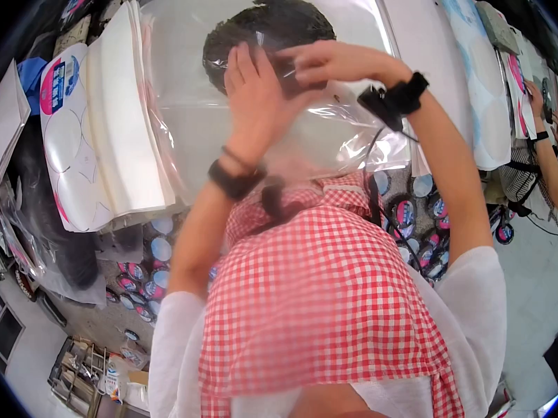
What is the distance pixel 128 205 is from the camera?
0.38 metres

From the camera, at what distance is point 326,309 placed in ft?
0.50

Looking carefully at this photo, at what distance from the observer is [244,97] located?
9.85 inches

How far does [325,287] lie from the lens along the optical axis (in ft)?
0.53

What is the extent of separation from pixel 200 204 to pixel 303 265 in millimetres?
156

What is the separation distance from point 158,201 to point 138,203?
4.9 centimetres

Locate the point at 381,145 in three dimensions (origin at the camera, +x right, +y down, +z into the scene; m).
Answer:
(0.181, -0.113, 0.338)

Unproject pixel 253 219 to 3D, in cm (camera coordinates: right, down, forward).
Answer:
(-3.8, 1.6, 33.0)

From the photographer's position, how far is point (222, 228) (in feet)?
0.91

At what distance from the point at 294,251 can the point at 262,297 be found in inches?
2.10

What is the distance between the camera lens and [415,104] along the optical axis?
18.0cm

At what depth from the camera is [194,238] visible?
0.26m

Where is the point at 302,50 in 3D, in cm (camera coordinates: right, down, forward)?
(2.8, -20.0, 21.6)

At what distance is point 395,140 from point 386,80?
17.7 cm

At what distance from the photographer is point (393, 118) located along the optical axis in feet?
0.76

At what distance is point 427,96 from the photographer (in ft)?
0.56

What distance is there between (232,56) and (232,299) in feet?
0.99
